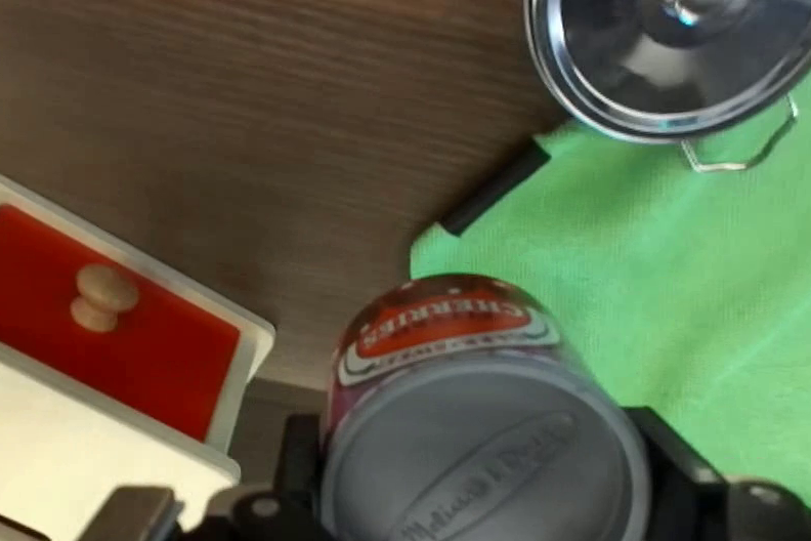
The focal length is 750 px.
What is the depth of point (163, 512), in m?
0.116
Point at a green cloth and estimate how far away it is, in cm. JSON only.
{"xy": [772, 295], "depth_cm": 29.9}
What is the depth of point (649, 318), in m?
0.319
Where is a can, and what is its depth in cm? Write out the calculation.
Position in the image: (485, 462)
Endpoints: (324, 433), (646, 465)
Size in pixels = sqrt((646 - 324)**2 + (465 - 433)**2) = 324 px
Real size ~ 6.3 cm
Distance from the camera = focal length * real size / size in pixels = 750 * 6.3 / 324 = 14.6 cm
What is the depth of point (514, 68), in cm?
27.2
